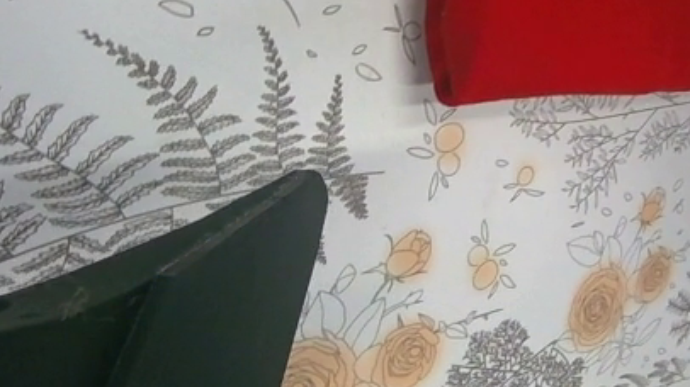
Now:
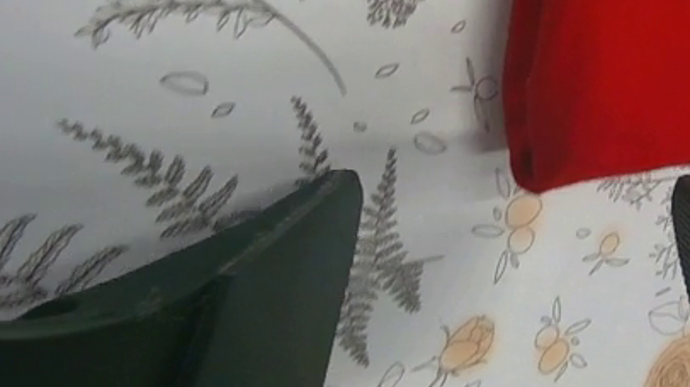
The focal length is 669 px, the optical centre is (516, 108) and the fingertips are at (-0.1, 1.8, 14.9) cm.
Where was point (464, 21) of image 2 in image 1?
out of view
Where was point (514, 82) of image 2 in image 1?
[433, 22]
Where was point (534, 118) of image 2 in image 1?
[450, 50]
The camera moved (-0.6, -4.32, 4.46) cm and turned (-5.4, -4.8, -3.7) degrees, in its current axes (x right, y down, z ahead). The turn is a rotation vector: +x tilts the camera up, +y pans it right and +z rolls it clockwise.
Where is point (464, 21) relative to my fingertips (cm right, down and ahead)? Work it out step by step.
In image 1: out of view, so can't triangulate
Depth: about 16.6 cm
Right of the camera = (x - centre x) * depth / focal length = (464 - 516) * 16.6 / 669 = -1.3 cm
Down from the camera = (y - centre y) * depth / focal length = (21 - 108) * 16.6 / 669 = -2.2 cm
Offset = (right, down, depth) - fingertips = (-1.3, -2.2, 16.6) - (-0.1, 1.8, 14.9) = (-1.2, -4.0, 1.7) cm
If I closed now, would that point be between the fingertips? no
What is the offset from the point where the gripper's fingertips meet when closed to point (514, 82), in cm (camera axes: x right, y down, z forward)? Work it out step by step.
In image 1: (433, 22)
Lens distortion: small
Without the rotation = (433, 22) rotated by (5.4, 4.8, 3.7) degrees = (496, -46)
Disparity in y = -46 - 82 = -128 px
Pixels from centre = -46 - 108 = -154 px
Depth = (focal length * move down - pixels from centre * move ahead) / disparity = (669 * (-4.32) - (-154) * 4.46) / (-128) = (-2890.08 - (-686.84)) / (-128) = -2203.24 / (-128) = 17.2 cm
Right of the camera = (x - centre x) * depth / focal length = (514 - 516) * 17.2 / 669 = -0.1 cm
Down from the camera = (y - centre y) * depth / focal length = (82 - 108) * 17.2 / 669 = -0.7 cm
Offset = (right, down, depth) - fingertips = (-0.1, -0.7, 17.2) - (-0.1, 1.8, 14.9) = (0.0, -2.5, 2.3) cm
If I closed now, would that point be between the fingertips? no
